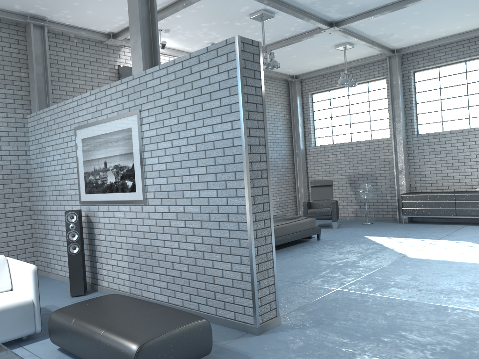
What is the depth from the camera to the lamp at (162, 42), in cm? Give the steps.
Edge pixels: (161, 29), (163, 49)
Real span parallel to the image plane: about 35.8 cm
Span in the image = sqrt((163 - 161)^2 + (49 - 29)^2) = 20 px
Focal length: about 410 px
Distance from the camera = focal length * real span / span in the image = 410 * 35.8 / 20 = 733.9 cm
